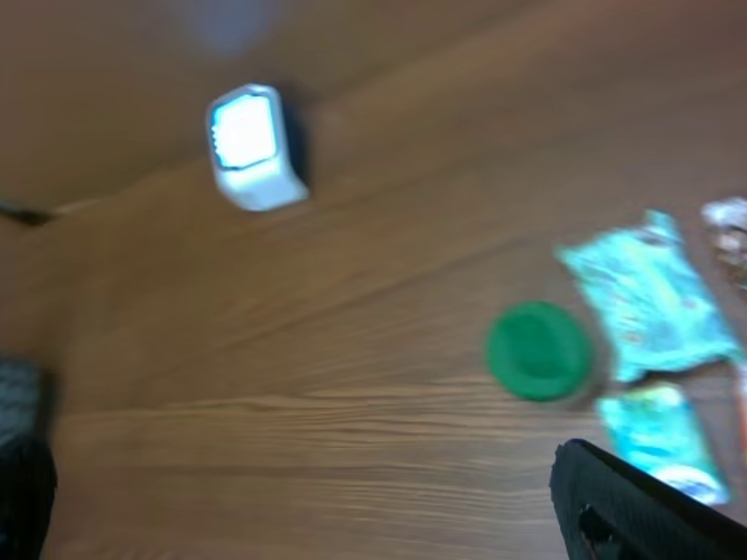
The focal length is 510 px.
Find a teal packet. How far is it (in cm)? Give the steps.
Pixel: (651, 301)
Endpoints: (615, 231), (681, 369)
Size in the image = √((681 - 615)² + (369 - 231)²) = 153 px
Physical size ≈ 11.0 cm
Distance = focal length · physical size / size in the image = 510 · 11.0 / 153 = 36.7 cm
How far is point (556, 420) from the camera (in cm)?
38.7
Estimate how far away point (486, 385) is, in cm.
42.5
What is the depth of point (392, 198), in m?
0.54
